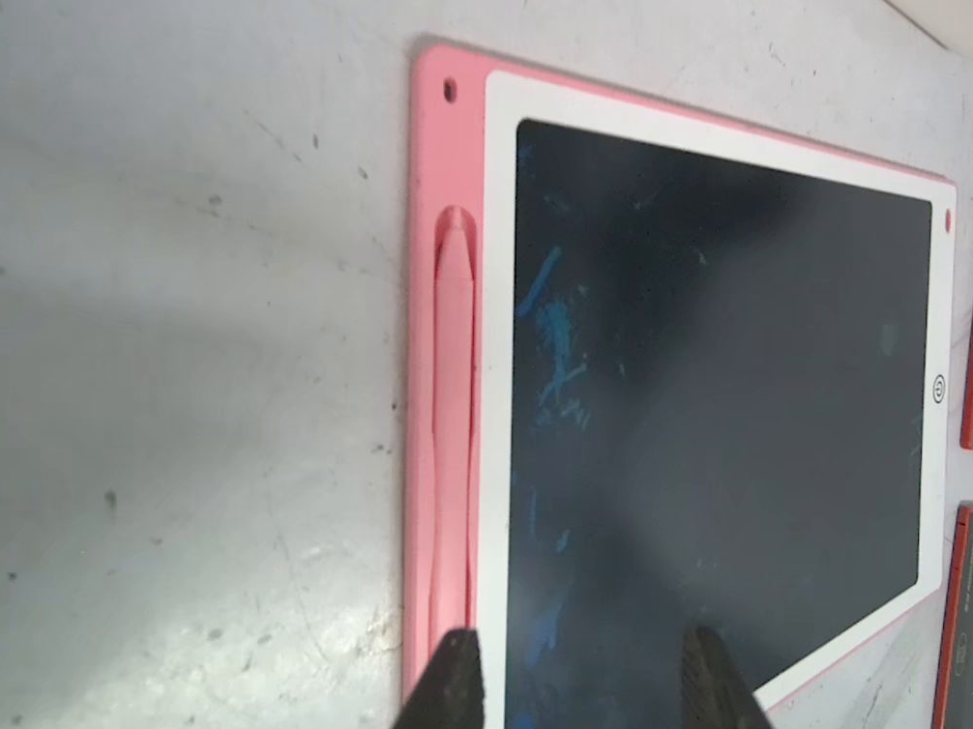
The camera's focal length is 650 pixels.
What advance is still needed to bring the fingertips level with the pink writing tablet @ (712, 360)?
Approximately 4.4 in
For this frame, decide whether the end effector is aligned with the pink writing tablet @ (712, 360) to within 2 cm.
No
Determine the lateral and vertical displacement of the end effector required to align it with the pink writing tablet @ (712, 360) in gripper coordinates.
1.8 in right / 0.9 in down
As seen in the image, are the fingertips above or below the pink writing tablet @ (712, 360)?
Below
